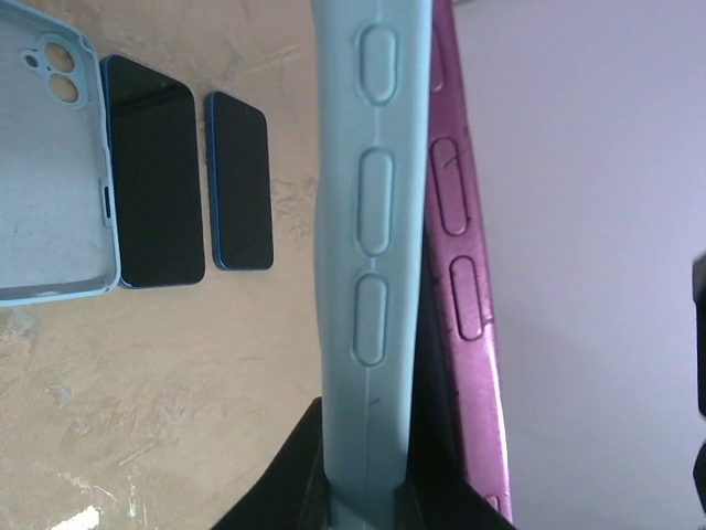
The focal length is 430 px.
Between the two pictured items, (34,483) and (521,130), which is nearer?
(34,483)

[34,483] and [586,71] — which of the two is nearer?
[34,483]

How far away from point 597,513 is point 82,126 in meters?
0.89

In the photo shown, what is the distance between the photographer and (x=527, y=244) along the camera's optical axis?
0.71 metres

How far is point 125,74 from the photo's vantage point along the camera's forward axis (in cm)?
26.9

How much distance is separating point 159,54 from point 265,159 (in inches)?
4.72

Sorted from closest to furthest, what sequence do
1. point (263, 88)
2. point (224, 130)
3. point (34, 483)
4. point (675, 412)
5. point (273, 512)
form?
point (273, 512) < point (34, 483) < point (224, 130) < point (263, 88) < point (675, 412)

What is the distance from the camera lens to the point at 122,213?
261 mm

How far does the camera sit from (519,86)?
27.44 inches

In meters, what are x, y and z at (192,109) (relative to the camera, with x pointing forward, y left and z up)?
(0.318, 0.120, 0.116)

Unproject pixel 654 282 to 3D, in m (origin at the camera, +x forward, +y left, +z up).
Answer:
(0.647, -0.456, -0.024)

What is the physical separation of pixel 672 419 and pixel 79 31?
0.85 m

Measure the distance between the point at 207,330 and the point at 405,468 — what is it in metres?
0.29

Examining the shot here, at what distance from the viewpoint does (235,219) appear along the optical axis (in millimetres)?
354

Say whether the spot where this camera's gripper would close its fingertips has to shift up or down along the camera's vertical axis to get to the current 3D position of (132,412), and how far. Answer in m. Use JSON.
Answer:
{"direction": "down", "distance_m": 0.056}

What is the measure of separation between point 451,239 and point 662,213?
2.403ft

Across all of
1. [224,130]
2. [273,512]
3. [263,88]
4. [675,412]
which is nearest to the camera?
[273,512]

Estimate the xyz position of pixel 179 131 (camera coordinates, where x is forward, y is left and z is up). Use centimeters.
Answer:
(30.6, 12.5, 9.6)

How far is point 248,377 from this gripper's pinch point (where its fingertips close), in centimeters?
29.0

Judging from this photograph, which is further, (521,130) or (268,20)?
(521,130)

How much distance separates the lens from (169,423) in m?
0.29

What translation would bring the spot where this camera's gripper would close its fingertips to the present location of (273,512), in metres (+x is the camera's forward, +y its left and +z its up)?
(-0.042, 0.011, 0.003)

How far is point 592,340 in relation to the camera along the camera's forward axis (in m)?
0.69

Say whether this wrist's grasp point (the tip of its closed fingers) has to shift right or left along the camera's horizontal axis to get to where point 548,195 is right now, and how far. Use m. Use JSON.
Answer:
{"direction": "right", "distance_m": 0.314}

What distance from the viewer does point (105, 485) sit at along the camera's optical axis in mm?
243

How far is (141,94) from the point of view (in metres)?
0.28

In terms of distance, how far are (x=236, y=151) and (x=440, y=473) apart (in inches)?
13.56
